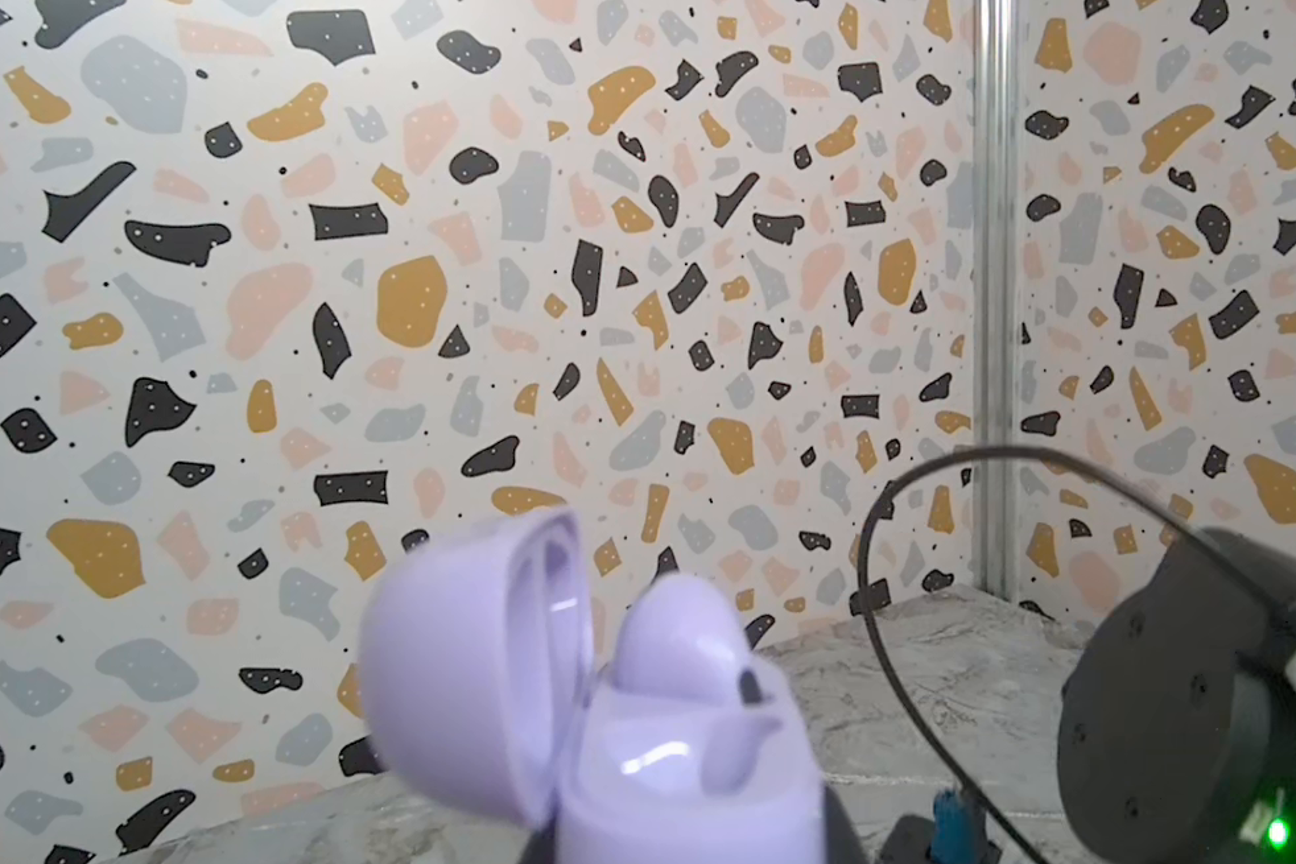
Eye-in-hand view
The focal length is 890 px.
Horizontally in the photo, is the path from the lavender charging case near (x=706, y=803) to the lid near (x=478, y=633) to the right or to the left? left
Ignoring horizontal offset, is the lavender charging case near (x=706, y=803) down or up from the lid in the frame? down
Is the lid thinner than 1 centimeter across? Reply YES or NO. NO
